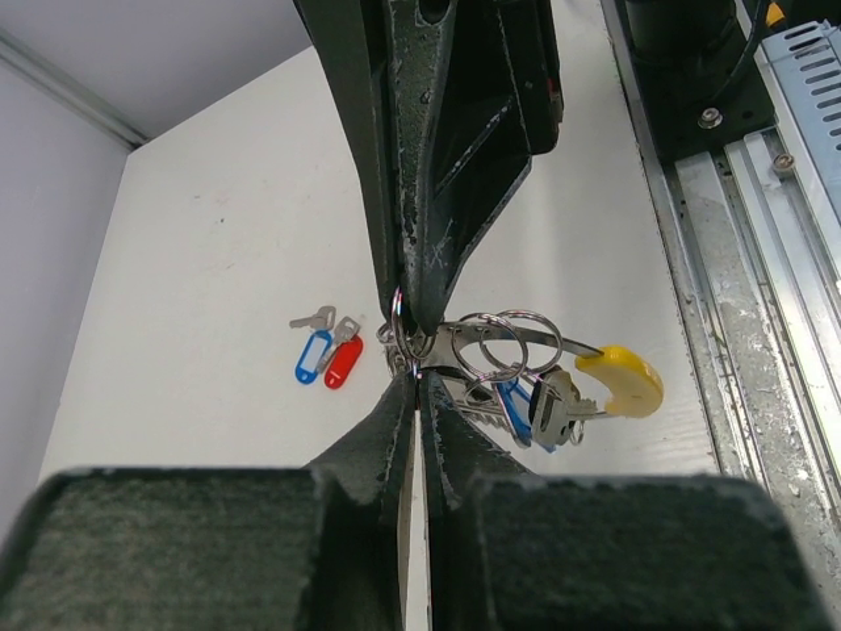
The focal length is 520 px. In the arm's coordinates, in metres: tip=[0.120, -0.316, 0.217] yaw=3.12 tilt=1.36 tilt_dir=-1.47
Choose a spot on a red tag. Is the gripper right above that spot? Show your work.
Red tag: at (343, 362)
Spot straight below the gripper: (421, 383)
Offset right in the image ≈ -0.183 m
Offset up in the image ≈ 0.104 m
Image right, in the arm's axes = (cos(yaw), sin(yaw)) = (cos(3.12), sin(3.12)) = (-1.000, 0.022)
Image up, in the arm's axes = (-sin(yaw), cos(yaw)) = (-0.022, -1.000)
Move = offset right × image right + offset up × image up = -0.183 × (-1.000, 0.022) + 0.104 × (-0.022, -1.000) = (0.181, -0.108) m
Goal = tip + move = (0.120, -0.316) + (0.181, -0.108) = (0.301, -0.424) m
Length of the move = √(0.181² + (-0.108)²) = 0.211 m
Lined up (within 0.02 m)? 0.211 ≥ 0.02, so no
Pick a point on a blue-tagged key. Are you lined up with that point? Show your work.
Blue-tagged key: at (319, 342)
Spot straight below the gripper: (421, 383)
Offset right in the image ≈ -0.211 m
Offset up in the image ≈ 0.126 m
Image right, in the arm's axes = (cos(yaw), sin(yaw)) = (cos(3.12), sin(3.12)) = (-1.000, 0.022)
Image up, in the arm's axes = (-sin(yaw), cos(yaw)) = (-0.022, -1.000)
Move = offset right × image right + offset up × image up = -0.211 × (-1.000, 0.022) + 0.126 × (-0.022, -1.000) = (0.208, -0.131) m
Goal = tip + move = (0.120, -0.316) + (0.208, -0.131) = (0.328, -0.447) m
Length of the move = √(0.208² + (-0.131)²) = 0.246 m
Lined up (within 0.02 m)? 0.246 ≥ 0.02, so no
